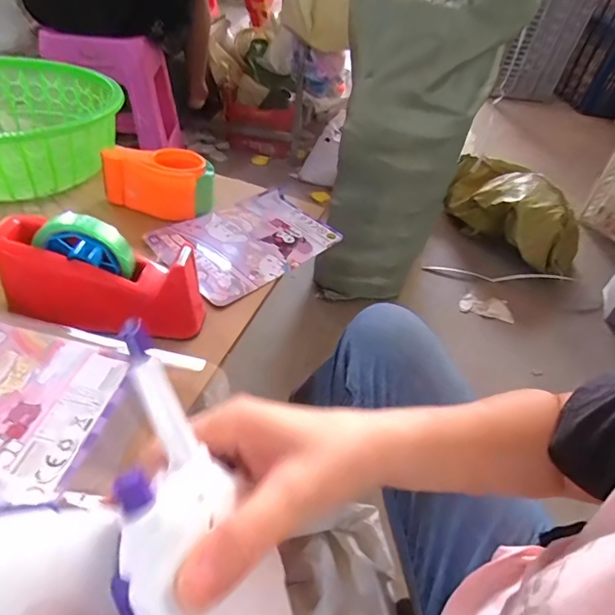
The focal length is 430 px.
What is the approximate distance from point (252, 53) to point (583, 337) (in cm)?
158.8

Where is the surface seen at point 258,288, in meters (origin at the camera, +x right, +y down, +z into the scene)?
(-0.064, -0.025, 0.556)

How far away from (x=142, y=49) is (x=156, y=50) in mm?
80

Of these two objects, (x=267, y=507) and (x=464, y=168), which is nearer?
(x=267, y=507)

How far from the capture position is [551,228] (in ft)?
4.17

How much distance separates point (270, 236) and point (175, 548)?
0.52 m

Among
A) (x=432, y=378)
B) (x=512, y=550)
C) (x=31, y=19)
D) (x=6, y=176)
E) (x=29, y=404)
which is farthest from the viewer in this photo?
(x=31, y=19)

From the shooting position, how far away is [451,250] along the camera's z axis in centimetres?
136.3

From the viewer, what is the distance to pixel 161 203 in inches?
24.60

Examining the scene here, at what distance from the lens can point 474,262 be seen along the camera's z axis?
1339 millimetres

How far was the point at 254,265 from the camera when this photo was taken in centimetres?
58.9

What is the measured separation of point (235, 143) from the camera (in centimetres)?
171.7

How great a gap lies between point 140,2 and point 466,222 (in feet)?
3.77

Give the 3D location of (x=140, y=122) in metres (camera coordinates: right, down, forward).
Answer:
(-0.504, -0.559, 1.292)

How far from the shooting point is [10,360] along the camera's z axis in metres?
0.37

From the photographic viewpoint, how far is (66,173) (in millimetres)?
615

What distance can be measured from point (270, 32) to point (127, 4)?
3.097ft

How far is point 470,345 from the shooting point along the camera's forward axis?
1268mm

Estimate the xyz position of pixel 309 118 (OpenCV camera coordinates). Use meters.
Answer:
(0.010, -0.845, 1.912)

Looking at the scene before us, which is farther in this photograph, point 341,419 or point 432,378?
point 432,378

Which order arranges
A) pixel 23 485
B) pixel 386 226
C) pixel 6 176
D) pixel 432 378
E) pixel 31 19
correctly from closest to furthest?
pixel 23 485 < pixel 432 378 < pixel 6 176 < pixel 386 226 < pixel 31 19

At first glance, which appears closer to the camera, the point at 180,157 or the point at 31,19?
the point at 180,157

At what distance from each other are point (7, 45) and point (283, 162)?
955 millimetres
